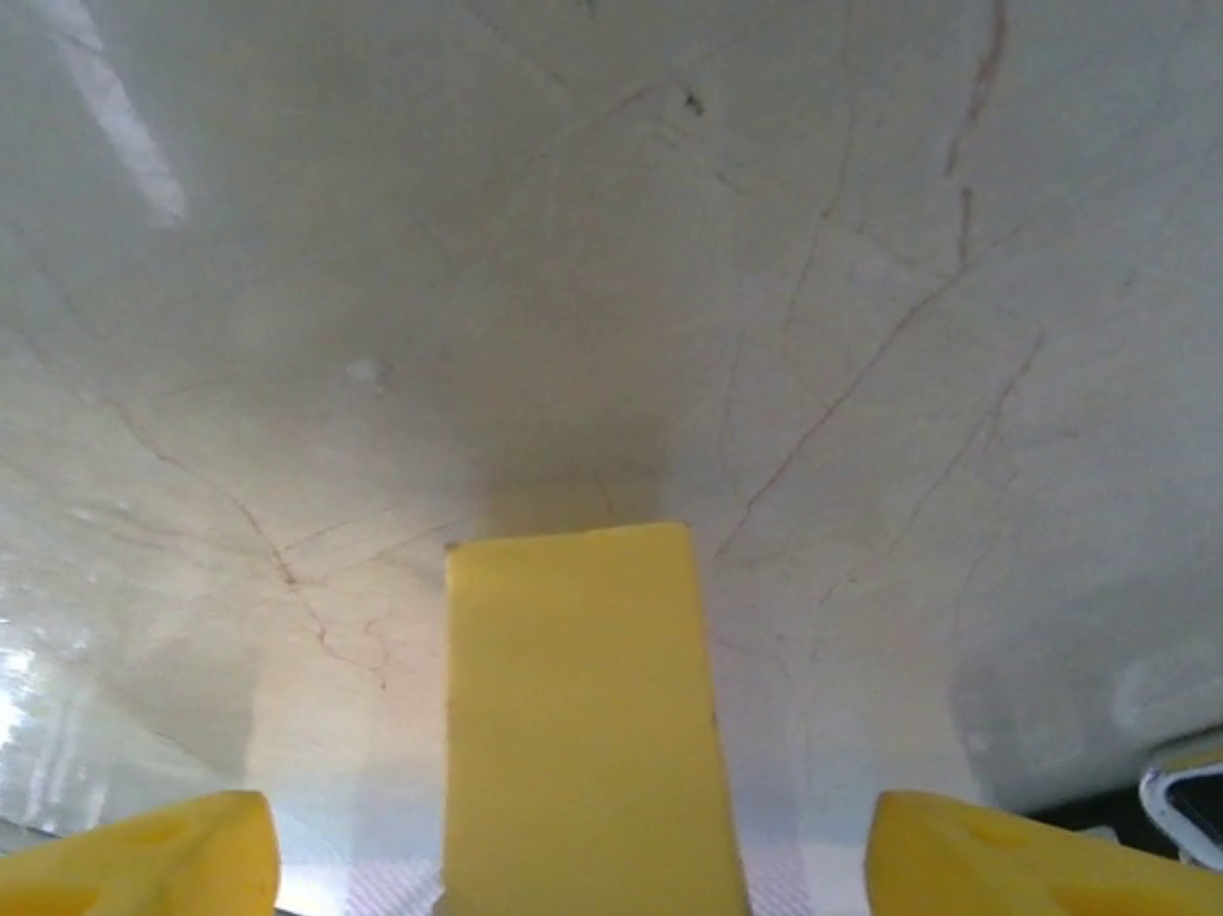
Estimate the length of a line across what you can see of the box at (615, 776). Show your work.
Real size: about 3.1 cm
Opposite edges: (445, 776), (726, 776)
Size in the image = 726 - 445 = 281 px
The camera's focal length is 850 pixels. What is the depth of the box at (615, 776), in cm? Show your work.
Distance = focal length * real size / size in the image = 850 * 3.1 / 281 = 9.4 cm
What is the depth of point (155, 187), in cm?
7.0
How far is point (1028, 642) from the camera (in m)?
0.166
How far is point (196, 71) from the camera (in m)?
0.062
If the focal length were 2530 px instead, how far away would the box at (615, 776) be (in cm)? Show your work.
Distance = focal length * real size / size in the image = 2530 * 3.1 / 281 = 27.9 cm
